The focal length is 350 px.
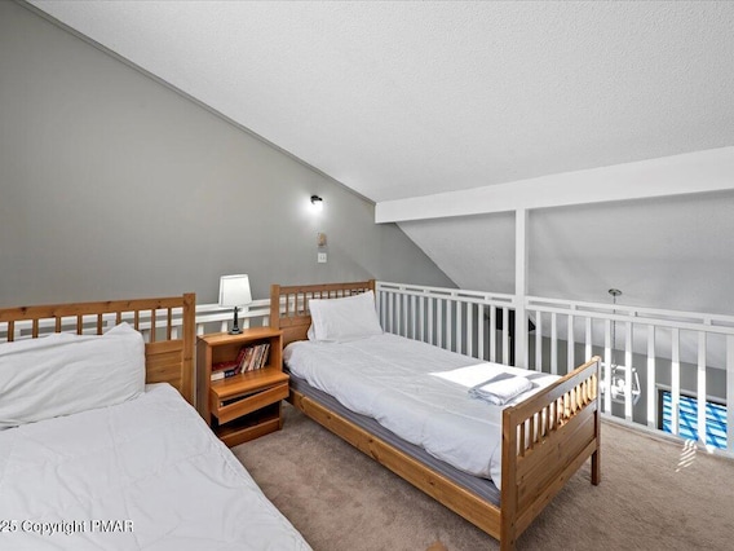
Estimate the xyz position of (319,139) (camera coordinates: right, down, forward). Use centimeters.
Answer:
(-45, -131, 344)

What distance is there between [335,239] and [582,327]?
341cm

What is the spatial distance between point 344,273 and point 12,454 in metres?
3.21

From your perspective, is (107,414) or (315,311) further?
(315,311)

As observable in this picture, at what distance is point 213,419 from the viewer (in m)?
2.72

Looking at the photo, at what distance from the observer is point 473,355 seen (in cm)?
447

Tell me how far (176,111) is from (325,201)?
5.39 ft

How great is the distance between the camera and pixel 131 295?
3068mm

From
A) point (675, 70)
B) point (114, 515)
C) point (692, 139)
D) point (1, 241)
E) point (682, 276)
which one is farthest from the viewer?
point (682, 276)

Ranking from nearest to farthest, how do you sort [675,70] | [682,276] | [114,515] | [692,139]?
[114,515] → [675,70] → [692,139] → [682,276]

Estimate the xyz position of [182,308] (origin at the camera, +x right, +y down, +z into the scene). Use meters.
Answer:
(-1.33, 0.24, 2.64)

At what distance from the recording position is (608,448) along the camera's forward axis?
2464mm

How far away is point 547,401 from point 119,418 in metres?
2.11

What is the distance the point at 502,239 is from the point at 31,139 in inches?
169

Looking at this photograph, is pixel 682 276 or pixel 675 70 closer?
pixel 675 70

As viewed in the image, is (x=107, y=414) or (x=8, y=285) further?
(x=8, y=285)

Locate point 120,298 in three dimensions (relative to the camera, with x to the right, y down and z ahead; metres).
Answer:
(-2.02, 0.19, 3.02)

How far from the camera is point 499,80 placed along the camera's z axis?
2200mm

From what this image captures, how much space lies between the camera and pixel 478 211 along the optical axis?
355cm

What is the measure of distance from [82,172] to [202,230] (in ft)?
3.08

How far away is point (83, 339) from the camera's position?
2104 millimetres

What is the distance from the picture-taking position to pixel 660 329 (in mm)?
3927

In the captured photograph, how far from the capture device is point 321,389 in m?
2.66
